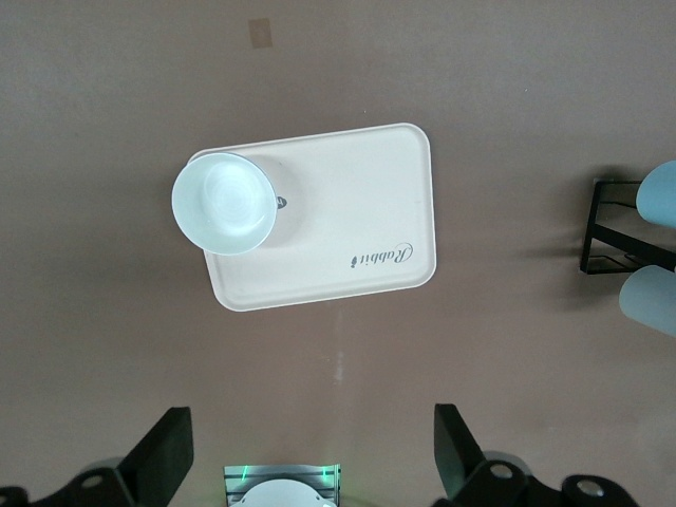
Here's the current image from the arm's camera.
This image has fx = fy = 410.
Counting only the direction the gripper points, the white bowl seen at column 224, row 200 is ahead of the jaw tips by 0.354m.
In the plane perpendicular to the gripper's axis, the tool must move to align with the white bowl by 0.135m left and 0.104m up.
